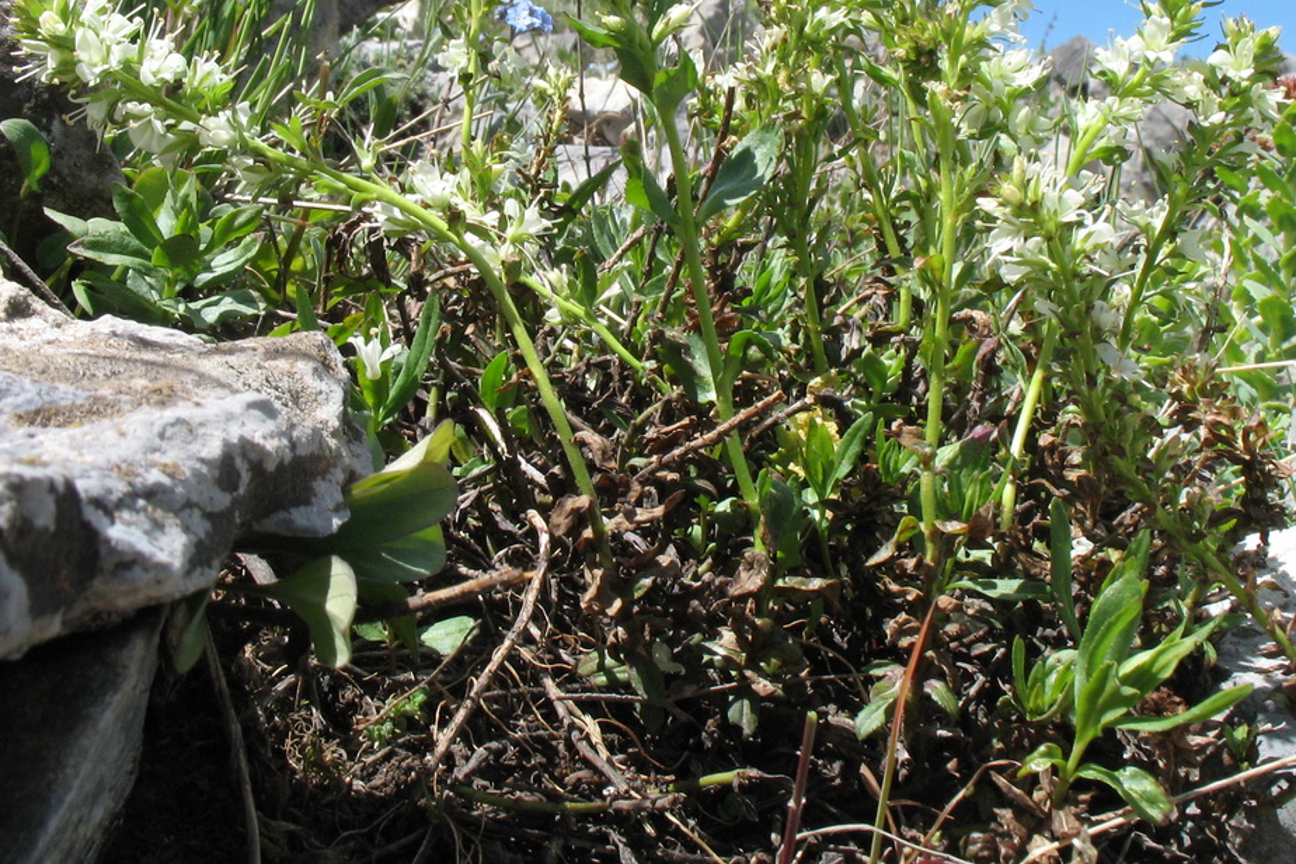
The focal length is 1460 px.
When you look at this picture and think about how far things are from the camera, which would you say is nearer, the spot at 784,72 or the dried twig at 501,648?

the dried twig at 501,648

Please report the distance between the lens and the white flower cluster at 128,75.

26.4 centimeters

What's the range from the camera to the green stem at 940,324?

27.2 centimeters

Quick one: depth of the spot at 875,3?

29.6 centimeters

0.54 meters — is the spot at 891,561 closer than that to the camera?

yes

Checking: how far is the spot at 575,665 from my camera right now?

28.1 centimeters

